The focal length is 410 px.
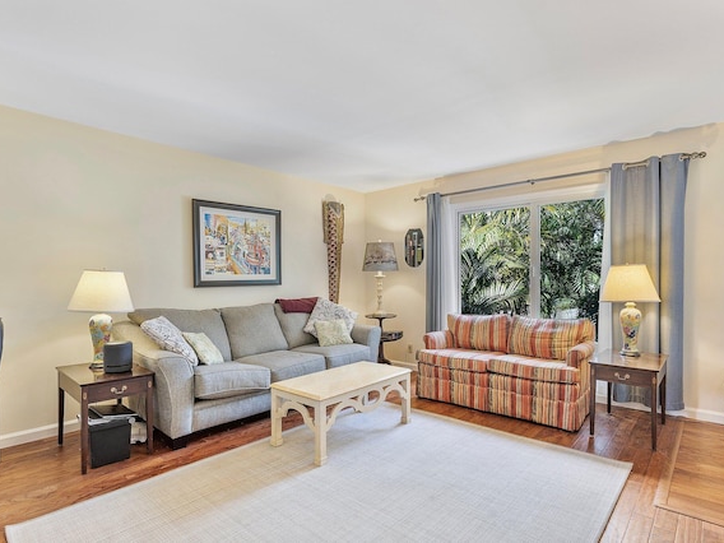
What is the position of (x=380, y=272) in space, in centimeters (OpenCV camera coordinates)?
(24, 1, 526)

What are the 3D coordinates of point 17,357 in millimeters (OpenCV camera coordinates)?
(-2491, 622, 2971)

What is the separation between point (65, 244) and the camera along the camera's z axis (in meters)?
3.19

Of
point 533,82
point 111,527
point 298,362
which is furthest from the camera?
point 298,362

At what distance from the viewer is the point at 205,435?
3.15 m

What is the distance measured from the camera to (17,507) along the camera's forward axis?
7.14 feet

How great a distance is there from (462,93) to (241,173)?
2567mm

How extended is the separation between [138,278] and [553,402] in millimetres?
3630

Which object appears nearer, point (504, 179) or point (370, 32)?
point (370, 32)

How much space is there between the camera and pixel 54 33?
2.04 m

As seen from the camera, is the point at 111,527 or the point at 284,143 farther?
the point at 284,143

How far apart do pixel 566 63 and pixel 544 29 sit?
0.40 meters

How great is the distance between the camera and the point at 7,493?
232cm

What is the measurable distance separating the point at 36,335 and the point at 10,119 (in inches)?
62.0

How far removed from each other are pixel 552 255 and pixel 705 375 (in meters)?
1.62

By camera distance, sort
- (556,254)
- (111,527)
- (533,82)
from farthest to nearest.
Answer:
(556,254) > (533,82) > (111,527)

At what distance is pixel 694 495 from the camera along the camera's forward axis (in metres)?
2.24

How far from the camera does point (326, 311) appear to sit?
462cm

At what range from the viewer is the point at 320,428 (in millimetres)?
2642

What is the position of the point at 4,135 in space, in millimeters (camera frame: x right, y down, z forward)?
(-2541, -965, 2922)

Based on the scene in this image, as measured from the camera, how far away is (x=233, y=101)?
2829 mm

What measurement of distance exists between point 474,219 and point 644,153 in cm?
179

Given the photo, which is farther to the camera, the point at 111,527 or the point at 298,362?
the point at 298,362
